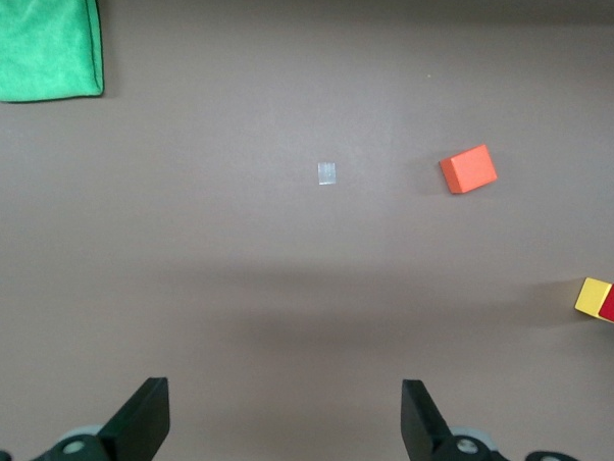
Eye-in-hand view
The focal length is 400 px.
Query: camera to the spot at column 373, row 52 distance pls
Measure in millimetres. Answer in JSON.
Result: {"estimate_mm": 551}
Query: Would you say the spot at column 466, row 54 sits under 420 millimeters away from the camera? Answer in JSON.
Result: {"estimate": false}
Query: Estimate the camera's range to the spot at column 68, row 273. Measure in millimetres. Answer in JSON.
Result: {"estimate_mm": 591}
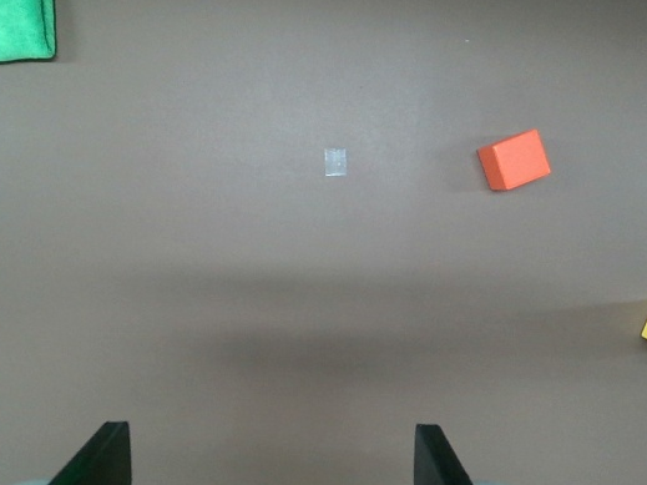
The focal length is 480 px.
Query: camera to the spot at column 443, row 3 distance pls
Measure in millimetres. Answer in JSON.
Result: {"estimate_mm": 537}
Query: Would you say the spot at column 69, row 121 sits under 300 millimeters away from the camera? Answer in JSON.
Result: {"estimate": false}
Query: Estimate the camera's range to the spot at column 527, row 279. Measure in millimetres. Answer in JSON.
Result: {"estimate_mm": 575}
